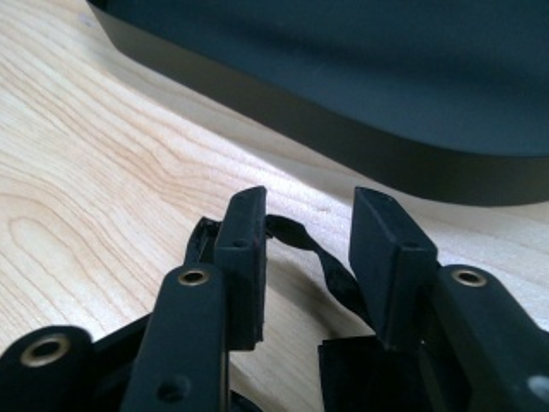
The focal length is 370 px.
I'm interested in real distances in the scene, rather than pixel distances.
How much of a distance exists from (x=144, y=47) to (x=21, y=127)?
0.08 m

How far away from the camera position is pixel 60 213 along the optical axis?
0.517ft

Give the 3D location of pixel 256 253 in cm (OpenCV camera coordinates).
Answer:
(-0.4, 1.0, 7.6)

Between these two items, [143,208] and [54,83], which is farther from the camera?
[54,83]

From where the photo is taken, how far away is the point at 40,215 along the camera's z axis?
0.522 ft

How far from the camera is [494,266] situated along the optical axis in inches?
4.70

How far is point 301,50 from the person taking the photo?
7.15 inches

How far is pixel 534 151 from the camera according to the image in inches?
5.28

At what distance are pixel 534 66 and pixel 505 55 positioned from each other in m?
0.01

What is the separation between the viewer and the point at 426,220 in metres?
0.13

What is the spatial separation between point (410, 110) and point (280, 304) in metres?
0.10

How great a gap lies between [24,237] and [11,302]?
0.091 feet

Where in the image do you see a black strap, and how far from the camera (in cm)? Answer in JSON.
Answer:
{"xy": [306, 237], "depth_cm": 13.5}

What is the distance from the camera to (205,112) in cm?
17.4

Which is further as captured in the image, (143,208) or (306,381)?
(143,208)

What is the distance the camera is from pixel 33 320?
0.14 meters

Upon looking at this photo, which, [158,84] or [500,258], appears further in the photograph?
[158,84]

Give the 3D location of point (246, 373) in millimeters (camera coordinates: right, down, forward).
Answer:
(-9, 52, 116)
